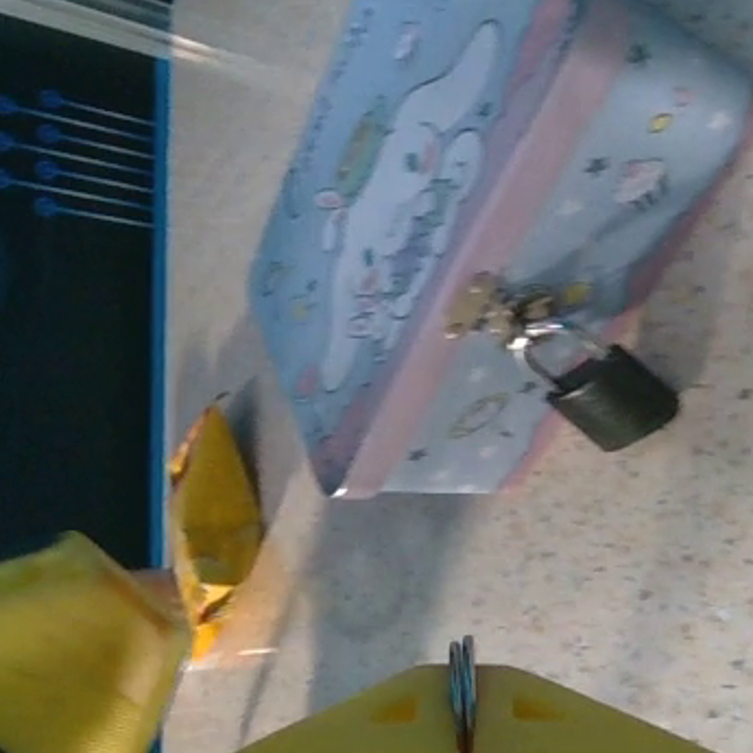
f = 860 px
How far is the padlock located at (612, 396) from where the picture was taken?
It's 25.3 cm away.
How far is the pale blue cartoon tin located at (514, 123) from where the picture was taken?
It's 21.6 cm away.
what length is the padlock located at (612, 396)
It measures roughly 4.9 cm.
